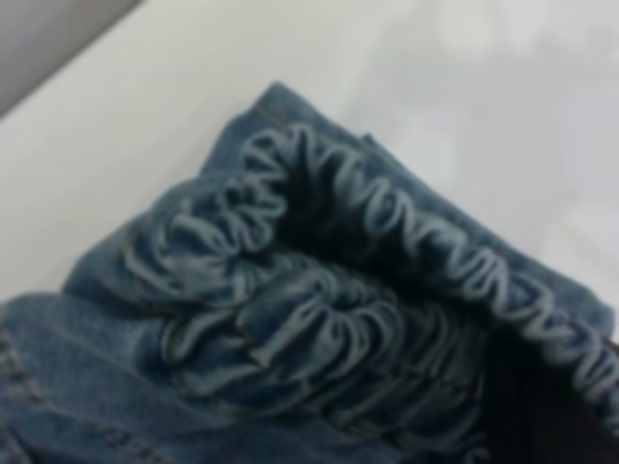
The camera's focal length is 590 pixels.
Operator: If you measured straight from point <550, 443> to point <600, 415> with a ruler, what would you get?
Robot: 1.4 cm
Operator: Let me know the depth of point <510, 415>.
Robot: 9.5 cm
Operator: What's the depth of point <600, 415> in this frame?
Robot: 9.4 cm
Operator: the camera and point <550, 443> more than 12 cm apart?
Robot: Nope
